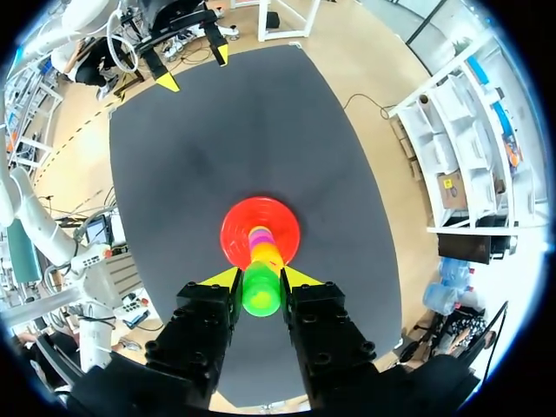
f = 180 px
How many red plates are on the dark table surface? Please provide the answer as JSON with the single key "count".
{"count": 1}
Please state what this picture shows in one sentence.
The picture shows a wide-angle view of a black robotic gripper with yellow fingertips holding a green object over a dark table in a cluttered workspace.
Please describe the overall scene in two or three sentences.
A black gripper with yellow fingertips holds a green object above a dark grey work surface, where a round red dish lies beneath a row of colourful pieces. Another gripper with yellow tips is visible at the upper left, near various pieces of equipment and cables. A white shelving unit holding assorted items stands on the right over a light brown floor.
Which is farther from the spot the photo was taken from, the spot at pixel x=418, y=214 or the green cylinder at pixel x=261, y=292?
The spot at pixel x=418, y=214
